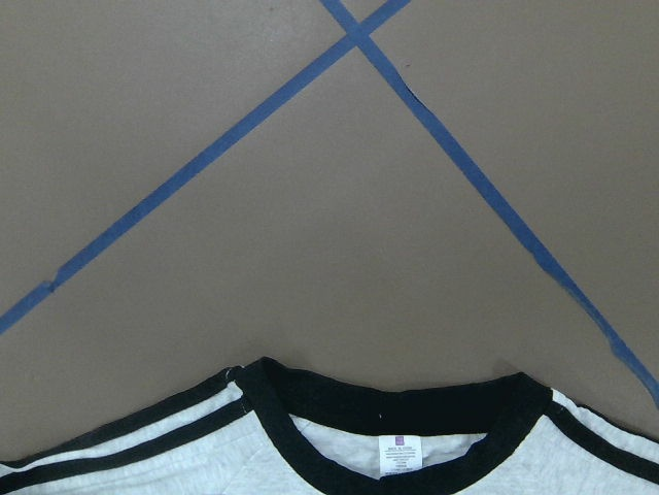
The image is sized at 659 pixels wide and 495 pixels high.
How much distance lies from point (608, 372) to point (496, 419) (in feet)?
0.240

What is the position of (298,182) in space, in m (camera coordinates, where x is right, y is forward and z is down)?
(-0.021, 0.312, -0.042)

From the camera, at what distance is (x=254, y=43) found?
0.320m

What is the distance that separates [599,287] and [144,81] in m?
0.324

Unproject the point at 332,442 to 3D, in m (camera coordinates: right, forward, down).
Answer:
(0.001, 0.297, 0.123)

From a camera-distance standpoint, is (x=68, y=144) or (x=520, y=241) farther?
(x=68, y=144)

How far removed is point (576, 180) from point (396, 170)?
0.111 meters

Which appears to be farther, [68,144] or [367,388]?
[68,144]

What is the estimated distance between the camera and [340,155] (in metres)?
0.311

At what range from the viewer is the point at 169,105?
1.056ft

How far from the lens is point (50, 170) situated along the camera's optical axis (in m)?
0.325

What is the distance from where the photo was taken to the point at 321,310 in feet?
1.000

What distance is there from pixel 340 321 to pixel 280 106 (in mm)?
146

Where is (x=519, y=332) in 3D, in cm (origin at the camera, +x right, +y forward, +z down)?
(11.6, 29.4, 5.3)

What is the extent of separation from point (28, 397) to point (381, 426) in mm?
234

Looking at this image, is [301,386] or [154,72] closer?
[301,386]

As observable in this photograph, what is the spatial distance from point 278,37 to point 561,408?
29.6 cm

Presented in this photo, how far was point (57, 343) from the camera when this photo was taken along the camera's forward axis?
317 mm

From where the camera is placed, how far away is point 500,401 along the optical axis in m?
0.290

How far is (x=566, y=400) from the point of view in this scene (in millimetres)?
287

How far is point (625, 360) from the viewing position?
0.287 metres
